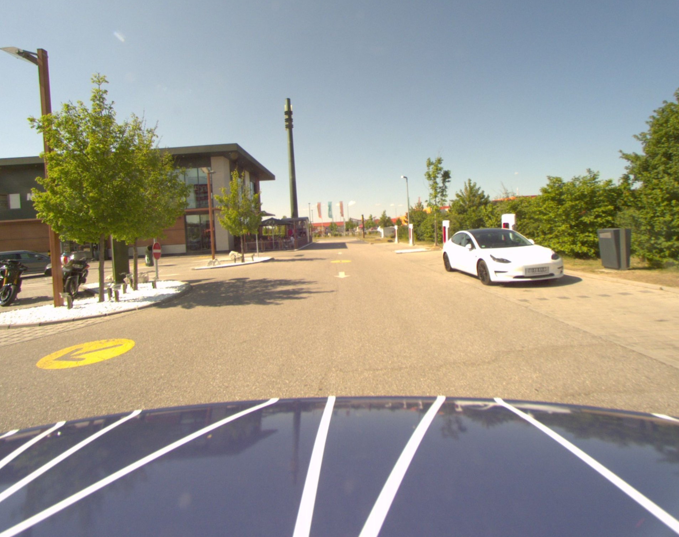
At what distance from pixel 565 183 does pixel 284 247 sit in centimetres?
2224

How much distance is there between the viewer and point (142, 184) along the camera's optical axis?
741 centimetres

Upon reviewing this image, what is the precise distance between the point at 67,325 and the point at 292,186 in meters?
39.1

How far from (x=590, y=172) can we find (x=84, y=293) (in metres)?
17.8

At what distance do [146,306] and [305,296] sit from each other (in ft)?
12.2

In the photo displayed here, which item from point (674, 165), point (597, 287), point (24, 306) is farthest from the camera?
point (674, 165)

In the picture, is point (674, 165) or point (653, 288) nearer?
point (653, 288)

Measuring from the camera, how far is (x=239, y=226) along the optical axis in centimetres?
1716

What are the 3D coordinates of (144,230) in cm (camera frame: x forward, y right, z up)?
(796, -492, 95)

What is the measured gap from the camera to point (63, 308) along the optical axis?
26.1 feet

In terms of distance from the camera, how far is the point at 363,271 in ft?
41.7

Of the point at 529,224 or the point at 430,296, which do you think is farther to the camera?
the point at 529,224

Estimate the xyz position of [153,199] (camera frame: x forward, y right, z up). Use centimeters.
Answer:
(989, -589, 218)

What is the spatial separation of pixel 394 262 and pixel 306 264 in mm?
4334

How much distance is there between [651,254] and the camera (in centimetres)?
890

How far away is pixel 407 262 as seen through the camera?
1575cm

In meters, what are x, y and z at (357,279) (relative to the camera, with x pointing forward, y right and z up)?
(10.84, 0.58, -0.34)

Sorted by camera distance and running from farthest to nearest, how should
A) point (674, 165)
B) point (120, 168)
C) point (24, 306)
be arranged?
1. point (674, 165)
2. point (24, 306)
3. point (120, 168)

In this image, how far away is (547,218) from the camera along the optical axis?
40.5 feet

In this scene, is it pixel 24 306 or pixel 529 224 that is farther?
pixel 529 224

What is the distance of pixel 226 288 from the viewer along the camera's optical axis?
395 inches

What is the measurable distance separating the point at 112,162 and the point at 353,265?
405 inches

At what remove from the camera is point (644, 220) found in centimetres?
854
